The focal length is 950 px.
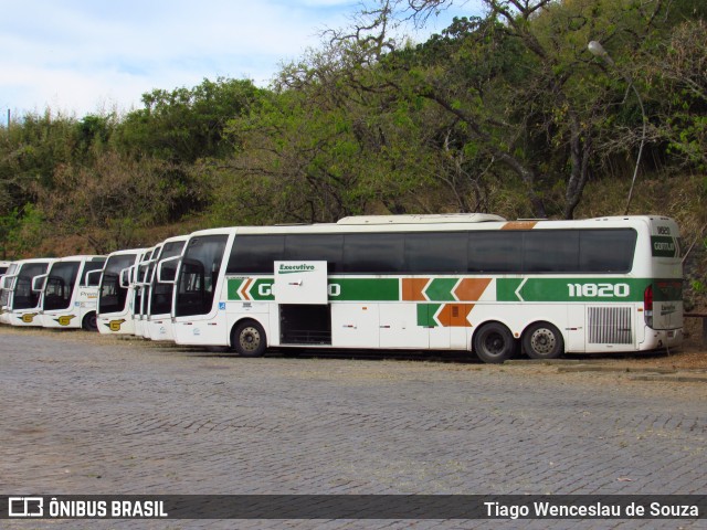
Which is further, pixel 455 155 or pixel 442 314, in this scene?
pixel 455 155

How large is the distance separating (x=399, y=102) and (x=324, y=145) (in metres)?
4.04

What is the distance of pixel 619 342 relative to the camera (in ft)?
67.2

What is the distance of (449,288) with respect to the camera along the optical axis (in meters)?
22.2

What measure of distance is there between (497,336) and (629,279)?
325 centimetres

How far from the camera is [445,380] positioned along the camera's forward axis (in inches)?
675

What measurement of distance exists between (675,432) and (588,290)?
9.90 m

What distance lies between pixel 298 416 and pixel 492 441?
2.91 metres

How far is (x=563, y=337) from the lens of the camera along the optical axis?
68.8ft

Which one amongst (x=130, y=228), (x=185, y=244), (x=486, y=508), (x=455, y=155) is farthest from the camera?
(x=130, y=228)

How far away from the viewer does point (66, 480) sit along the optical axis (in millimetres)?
8633

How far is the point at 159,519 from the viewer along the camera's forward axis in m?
7.30

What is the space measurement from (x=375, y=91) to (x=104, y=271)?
13.8 m

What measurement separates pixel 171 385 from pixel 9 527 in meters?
8.91

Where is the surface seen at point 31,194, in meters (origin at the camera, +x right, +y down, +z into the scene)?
(-20.29, -4.42, 59.91)

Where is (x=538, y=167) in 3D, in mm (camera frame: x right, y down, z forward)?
(7062, -3732, 36281)

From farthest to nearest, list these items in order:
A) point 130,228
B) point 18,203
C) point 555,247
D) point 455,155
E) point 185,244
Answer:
point 18,203
point 130,228
point 455,155
point 185,244
point 555,247

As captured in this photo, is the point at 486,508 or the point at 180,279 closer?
the point at 486,508

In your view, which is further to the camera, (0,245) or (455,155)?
(0,245)

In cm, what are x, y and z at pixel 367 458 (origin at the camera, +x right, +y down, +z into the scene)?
(14, 198, 969)

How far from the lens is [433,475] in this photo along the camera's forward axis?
8.88 meters

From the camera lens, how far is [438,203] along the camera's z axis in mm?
33906

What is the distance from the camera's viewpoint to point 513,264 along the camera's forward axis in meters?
21.6
